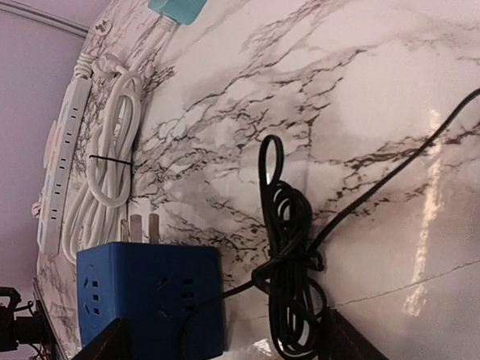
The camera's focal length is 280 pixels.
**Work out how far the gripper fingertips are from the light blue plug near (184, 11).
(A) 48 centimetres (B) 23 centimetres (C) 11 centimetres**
(B)

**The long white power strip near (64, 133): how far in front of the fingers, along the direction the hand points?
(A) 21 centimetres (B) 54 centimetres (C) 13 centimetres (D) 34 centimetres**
(D)

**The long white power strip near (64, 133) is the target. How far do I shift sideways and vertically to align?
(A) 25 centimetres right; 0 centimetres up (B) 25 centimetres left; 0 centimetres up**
(B)

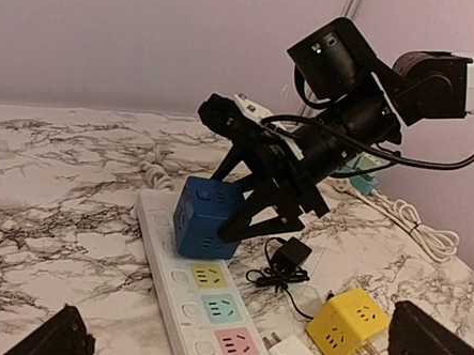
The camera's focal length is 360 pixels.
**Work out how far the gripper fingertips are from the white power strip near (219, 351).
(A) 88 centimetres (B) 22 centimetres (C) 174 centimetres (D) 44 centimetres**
(B)

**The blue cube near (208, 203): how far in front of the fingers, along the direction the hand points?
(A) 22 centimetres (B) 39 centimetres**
(A)

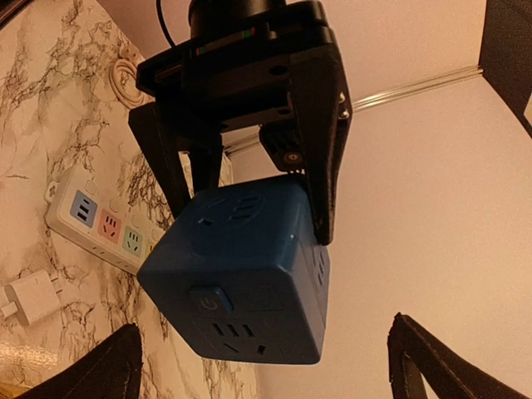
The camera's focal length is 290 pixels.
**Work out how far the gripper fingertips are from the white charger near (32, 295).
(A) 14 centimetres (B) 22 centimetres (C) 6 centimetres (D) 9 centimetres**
(B)

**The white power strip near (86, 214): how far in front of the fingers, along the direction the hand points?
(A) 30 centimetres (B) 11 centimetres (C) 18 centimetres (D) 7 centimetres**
(C)

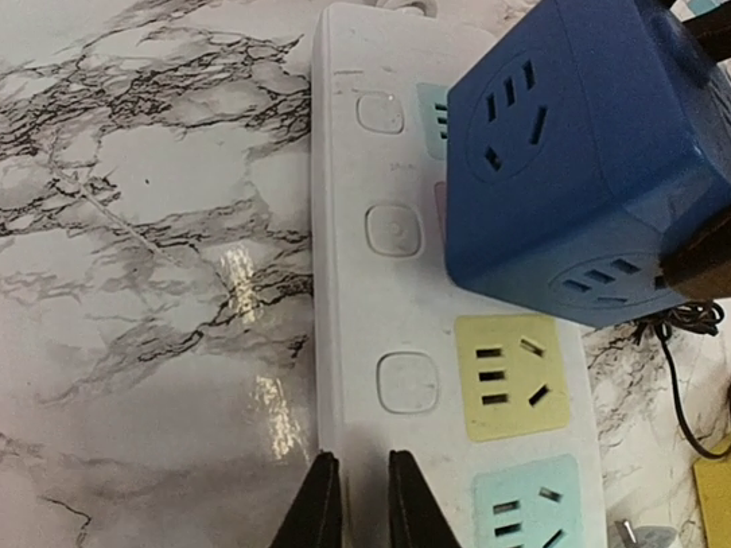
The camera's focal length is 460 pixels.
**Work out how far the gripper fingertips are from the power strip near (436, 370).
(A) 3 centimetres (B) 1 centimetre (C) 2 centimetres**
(A)

